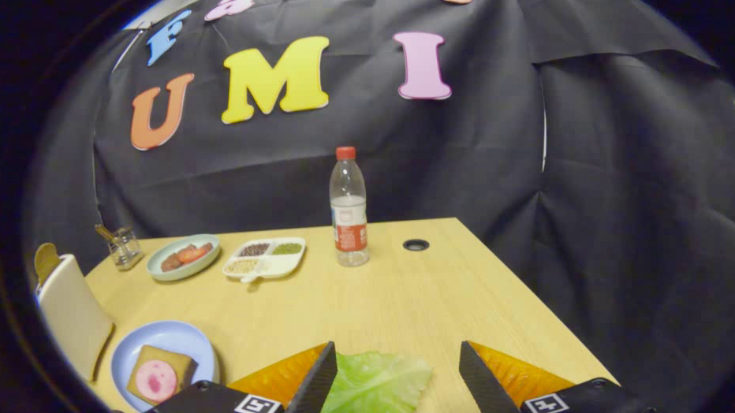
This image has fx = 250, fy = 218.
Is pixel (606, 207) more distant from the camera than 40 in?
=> Nope
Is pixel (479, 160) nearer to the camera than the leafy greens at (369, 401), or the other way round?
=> Between the leafy greens at (369, 401) and pixel (479, 160), the lens is nearest to the leafy greens at (369, 401).
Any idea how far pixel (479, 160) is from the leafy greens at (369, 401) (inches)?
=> The distance of pixel (479, 160) from the leafy greens at (369, 401) is about 32 in.
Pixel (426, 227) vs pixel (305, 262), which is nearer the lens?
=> From the camera's viewpoint, the closer of pixel (426, 227) and pixel (305, 262) is pixel (305, 262).
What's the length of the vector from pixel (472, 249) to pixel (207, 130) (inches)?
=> The distance separating pixel (472, 249) and pixel (207, 130) is roughly 35 in.
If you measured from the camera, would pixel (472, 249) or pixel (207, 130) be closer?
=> Pixel (472, 249) and pixel (207, 130) differ in depth, and the closer of them is pixel (472, 249).
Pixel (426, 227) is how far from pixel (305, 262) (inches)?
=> In the real scene, pixel (305, 262) and pixel (426, 227) are separated by 13 in, point to point.
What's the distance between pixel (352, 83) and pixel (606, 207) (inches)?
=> Straight-line distance, pixel (352, 83) to pixel (606, 207): 33 in.
